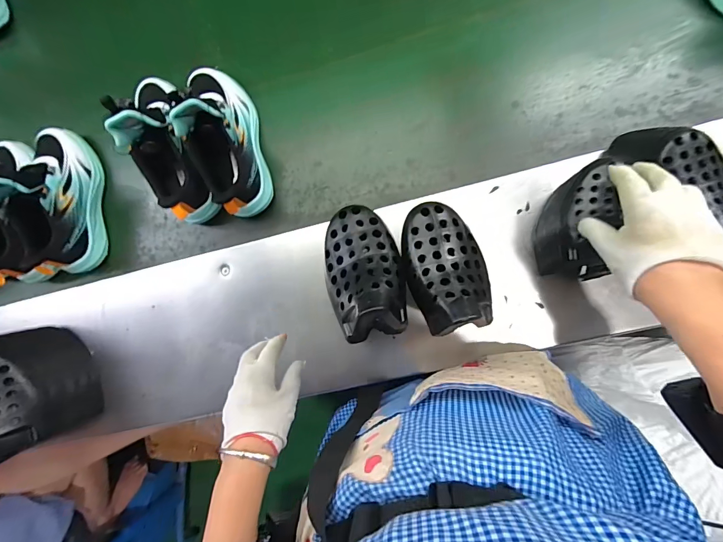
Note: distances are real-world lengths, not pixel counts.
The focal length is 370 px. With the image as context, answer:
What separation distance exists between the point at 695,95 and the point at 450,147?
12.52 inches

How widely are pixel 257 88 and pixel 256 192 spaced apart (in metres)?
0.178

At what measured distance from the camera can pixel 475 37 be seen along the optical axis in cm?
53.6

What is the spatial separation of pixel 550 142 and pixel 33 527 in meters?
1.144

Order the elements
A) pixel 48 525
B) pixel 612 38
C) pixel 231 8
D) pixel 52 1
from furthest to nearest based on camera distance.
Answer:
1. pixel 48 525
2. pixel 52 1
3. pixel 231 8
4. pixel 612 38

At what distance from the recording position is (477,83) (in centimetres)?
53.7

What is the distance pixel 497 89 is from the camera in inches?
21.06

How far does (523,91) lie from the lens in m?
0.527

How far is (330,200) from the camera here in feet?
1.830

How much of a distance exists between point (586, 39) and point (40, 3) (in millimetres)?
903

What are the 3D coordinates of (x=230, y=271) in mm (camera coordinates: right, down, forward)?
(-196, 0, 557)

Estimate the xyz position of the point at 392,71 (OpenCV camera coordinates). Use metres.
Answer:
(0.046, -0.296, 0.552)

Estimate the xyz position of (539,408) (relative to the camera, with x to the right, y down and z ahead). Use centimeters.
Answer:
(16.0, 12.4, 33.5)

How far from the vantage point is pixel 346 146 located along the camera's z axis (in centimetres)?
55.5

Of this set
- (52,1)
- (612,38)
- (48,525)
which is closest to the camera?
(612,38)

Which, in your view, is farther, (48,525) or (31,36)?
(48,525)

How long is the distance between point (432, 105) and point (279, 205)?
0.272 m

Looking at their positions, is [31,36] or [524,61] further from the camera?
[31,36]

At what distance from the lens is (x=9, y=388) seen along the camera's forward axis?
47.7 cm

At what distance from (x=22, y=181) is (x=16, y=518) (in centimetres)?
64.8

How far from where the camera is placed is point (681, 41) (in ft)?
1.627

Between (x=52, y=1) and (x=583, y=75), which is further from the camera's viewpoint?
(x=52, y=1)

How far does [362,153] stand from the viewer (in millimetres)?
550
